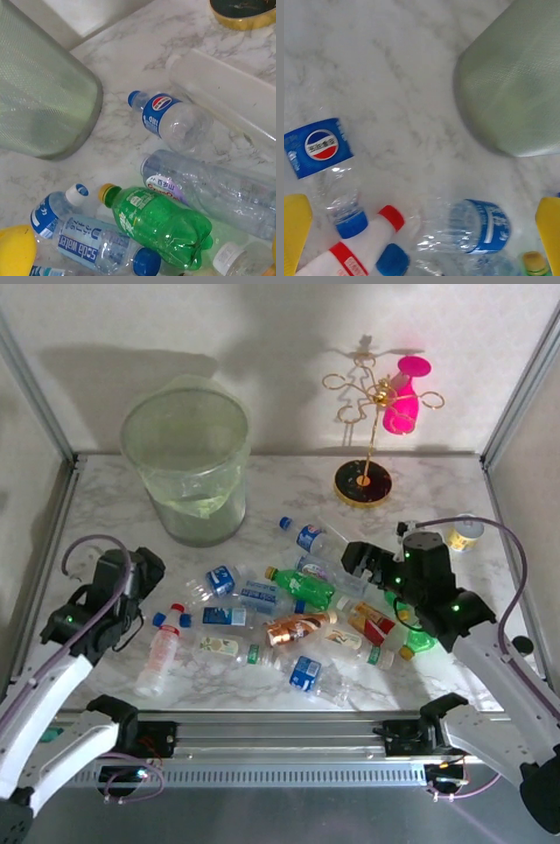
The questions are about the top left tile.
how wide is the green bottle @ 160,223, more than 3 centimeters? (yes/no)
yes
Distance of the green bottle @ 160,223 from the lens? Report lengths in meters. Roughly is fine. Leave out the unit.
0.26
